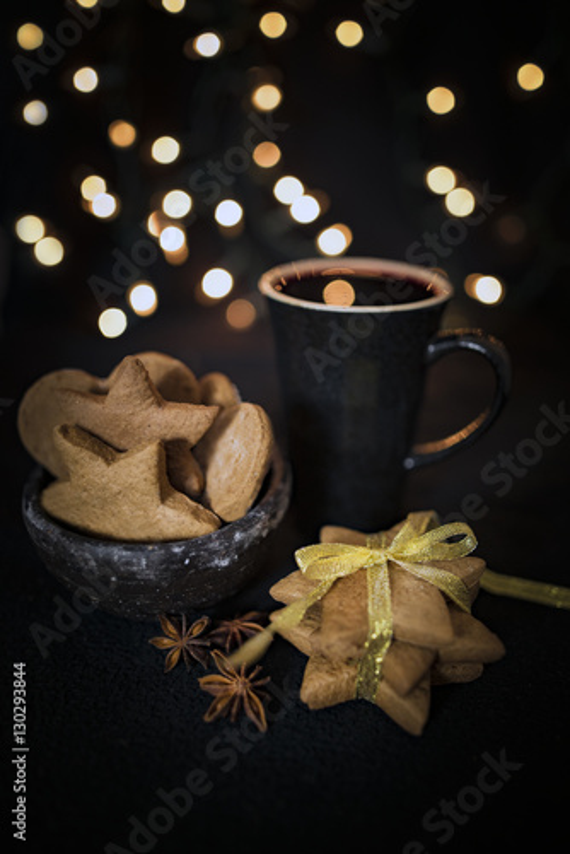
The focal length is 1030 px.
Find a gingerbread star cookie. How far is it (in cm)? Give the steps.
Pixel: (122, 492)
Edges: (55, 444), (214, 530)
Span in the image = √((214 - 55)² + (530 - 444)²) = 181 px
Actual span ≈ 7.1 cm
Depth = focal length × actual span / span in the image = 1030 × 7.1 / 181 = 40.4 cm
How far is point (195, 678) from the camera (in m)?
0.415
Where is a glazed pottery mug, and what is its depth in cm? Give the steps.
Pixel: (362, 381)
Edges: (359, 528), (369, 258)
Span in the image = √((369 - 359)² + (528 - 258)²) = 270 px
Actual span ≈ 12.2 cm
Depth = focal length × actual span / span in the image = 1030 × 12.2 / 270 = 46.5 cm
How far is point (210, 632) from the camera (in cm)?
43.1
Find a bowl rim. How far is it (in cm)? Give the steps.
Pixel: (173, 545)
Edges: (26, 525), (289, 497)
Span in the image = √((289 - 26)² + (525 - 497)²) = 264 px
Actual span ≈ 11.1 cm
Depth = focal length × actual span / span in the image = 1030 × 11.1 / 264 = 43.3 cm
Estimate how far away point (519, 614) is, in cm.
44.9
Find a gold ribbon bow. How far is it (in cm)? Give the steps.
Pixel: (378, 584)
Edges: (232, 663), (471, 532)
Span in the image = √((471 - 232)² + (663 - 532)²) = 273 px
Actual span ≈ 10.8 cm
Depth = focal length × actual span / span in the image = 1030 × 10.8 / 273 = 40.7 cm
